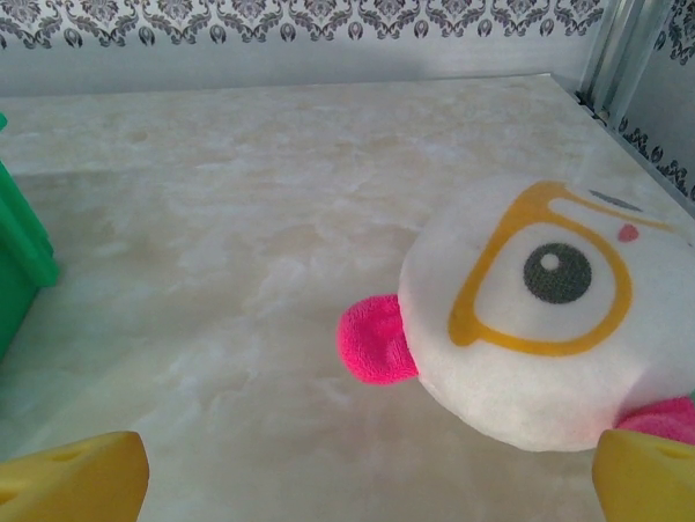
**Say how the jaws should travel, in their own frame, to arrive at the plush toy. [centimetres]**
5.2 cm right, 0.2 cm up, 4.9 cm forward

